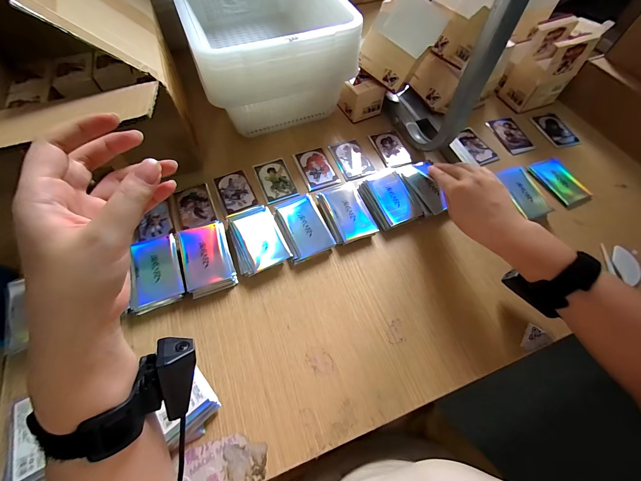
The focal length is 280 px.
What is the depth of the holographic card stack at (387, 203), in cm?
46.5
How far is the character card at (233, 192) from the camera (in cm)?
48.5
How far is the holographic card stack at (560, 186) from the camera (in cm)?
50.1
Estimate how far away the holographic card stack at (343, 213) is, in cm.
45.5
